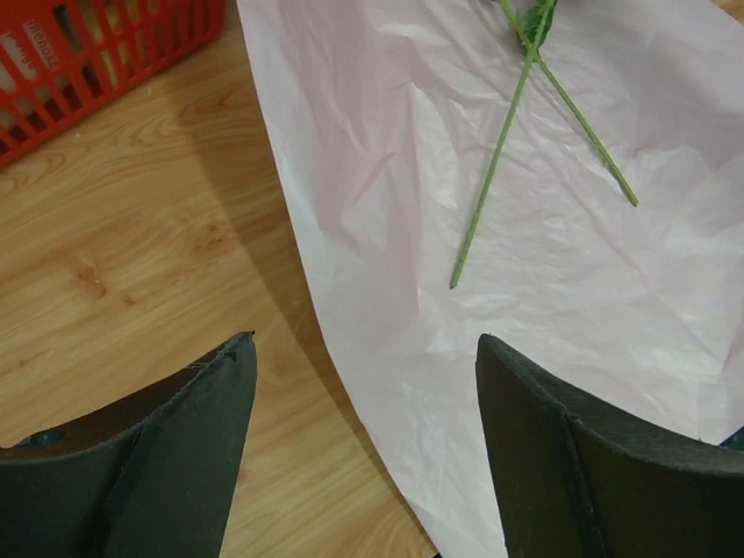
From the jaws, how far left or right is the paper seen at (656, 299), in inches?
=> 9.4in to the right, approximately.
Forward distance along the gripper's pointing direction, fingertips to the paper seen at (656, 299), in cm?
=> Estimated 17.0cm.
